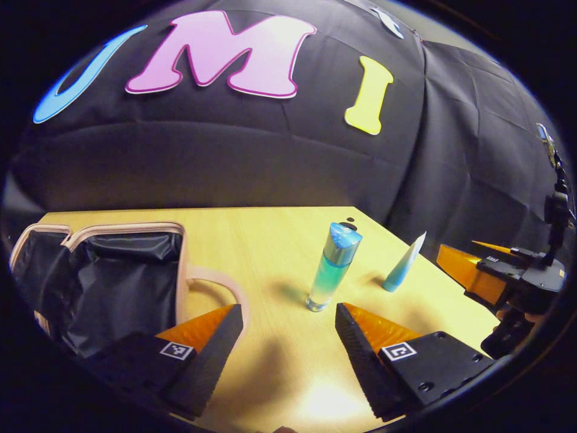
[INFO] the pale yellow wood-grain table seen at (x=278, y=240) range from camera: 15 inches
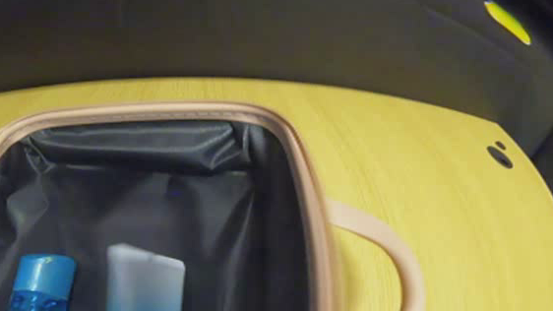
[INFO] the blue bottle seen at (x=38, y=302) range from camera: 5 inches
